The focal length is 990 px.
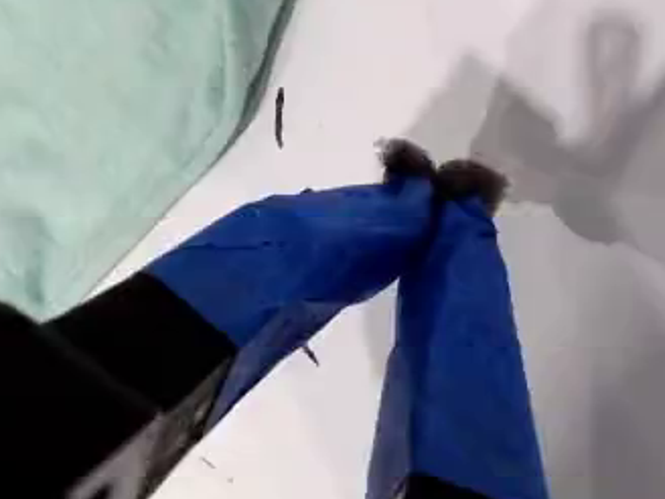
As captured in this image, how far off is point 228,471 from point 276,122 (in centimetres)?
8.8

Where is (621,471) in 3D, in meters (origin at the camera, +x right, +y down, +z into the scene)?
(0.054, 0.041, 0.180)

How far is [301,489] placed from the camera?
23.3 cm

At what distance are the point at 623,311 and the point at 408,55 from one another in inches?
2.56

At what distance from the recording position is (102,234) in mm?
263

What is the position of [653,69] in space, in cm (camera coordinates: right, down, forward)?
(5.4, -3.0, 16.5)

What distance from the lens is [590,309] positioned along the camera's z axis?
17.9 centimetres

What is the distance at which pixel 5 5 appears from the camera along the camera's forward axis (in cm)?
26.9

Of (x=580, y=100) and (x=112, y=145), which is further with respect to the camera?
(x=112, y=145)

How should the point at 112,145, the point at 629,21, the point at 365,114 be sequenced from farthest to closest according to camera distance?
the point at 112,145 → the point at 365,114 → the point at 629,21

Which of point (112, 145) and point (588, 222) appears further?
point (112, 145)

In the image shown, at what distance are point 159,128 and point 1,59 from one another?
0.06 meters

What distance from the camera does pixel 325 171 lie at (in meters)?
0.21

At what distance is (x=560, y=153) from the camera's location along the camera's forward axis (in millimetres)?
178

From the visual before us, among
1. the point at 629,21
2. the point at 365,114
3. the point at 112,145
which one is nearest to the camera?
the point at 629,21

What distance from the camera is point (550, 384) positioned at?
0.19m

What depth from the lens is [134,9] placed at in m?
0.24

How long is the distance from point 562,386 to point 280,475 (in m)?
0.08

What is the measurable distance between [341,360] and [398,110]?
0.06 meters

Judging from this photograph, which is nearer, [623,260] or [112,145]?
[623,260]

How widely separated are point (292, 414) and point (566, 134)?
0.311 ft

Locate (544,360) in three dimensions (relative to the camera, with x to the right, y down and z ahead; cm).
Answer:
(4.0, 2.1, 18.7)

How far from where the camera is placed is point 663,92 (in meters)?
0.17
